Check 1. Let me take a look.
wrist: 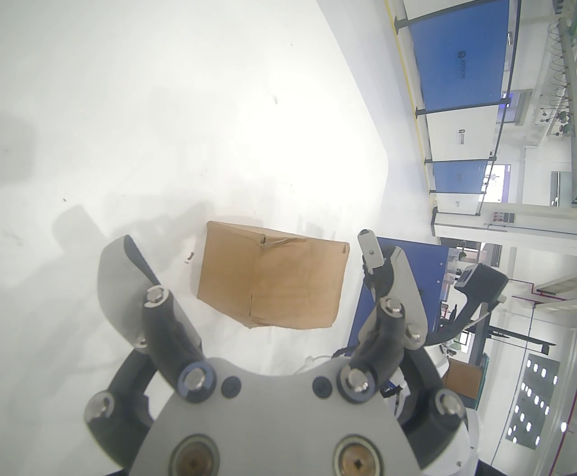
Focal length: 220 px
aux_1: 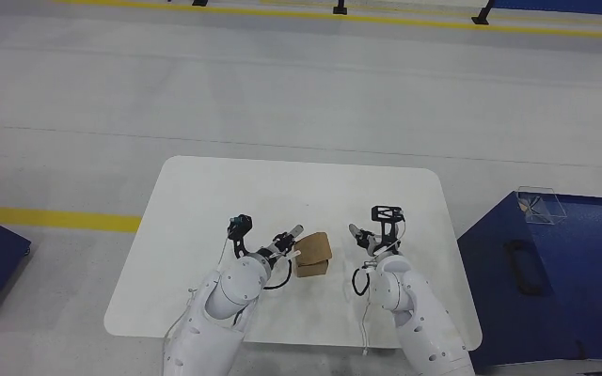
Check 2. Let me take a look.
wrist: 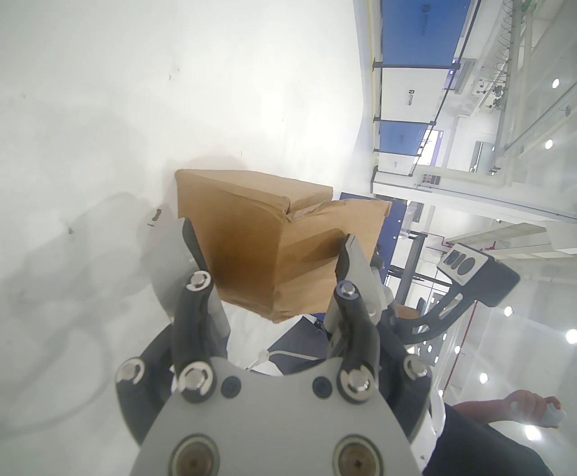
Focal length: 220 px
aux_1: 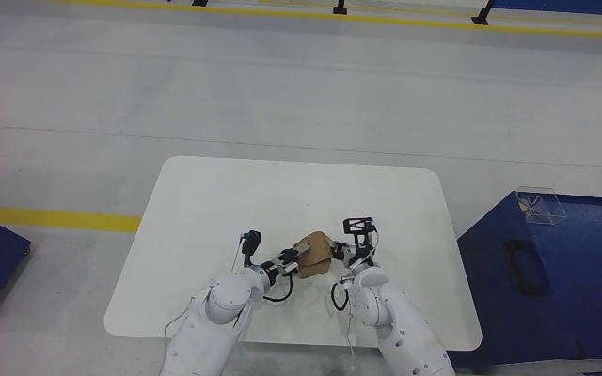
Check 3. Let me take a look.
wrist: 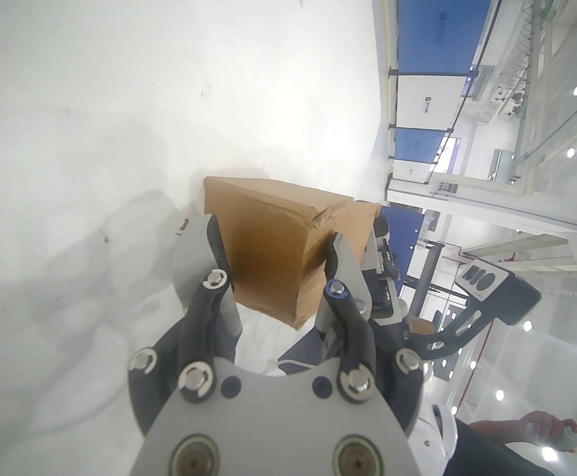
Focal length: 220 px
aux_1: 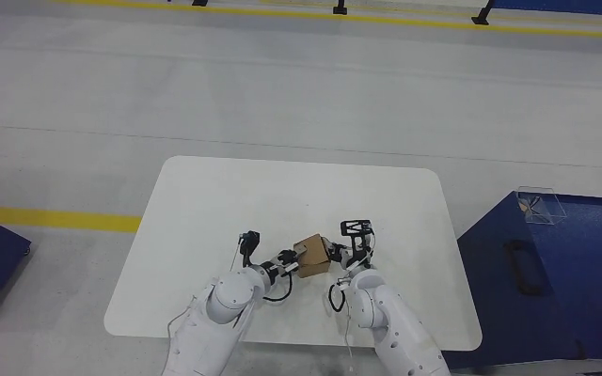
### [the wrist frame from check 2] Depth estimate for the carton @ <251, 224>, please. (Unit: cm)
It's about 11.1 cm away.

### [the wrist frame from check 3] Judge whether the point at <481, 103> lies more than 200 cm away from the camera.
Yes

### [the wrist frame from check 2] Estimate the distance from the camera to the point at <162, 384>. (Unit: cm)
Maybe 7.3 cm.

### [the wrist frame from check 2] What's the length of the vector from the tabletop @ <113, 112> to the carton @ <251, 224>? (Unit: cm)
Around 8.3 cm, point to point.

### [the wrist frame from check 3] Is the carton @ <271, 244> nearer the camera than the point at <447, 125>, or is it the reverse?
The carton @ <271, 244> is closer to the camera.

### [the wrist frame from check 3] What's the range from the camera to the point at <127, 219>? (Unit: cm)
It's about 10.6 cm away.

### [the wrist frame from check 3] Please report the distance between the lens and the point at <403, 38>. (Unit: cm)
Approximately 261.0 cm.

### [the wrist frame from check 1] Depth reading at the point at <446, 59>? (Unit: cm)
Around 240.8 cm.

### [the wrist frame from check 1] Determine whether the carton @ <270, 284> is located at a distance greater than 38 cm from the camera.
No

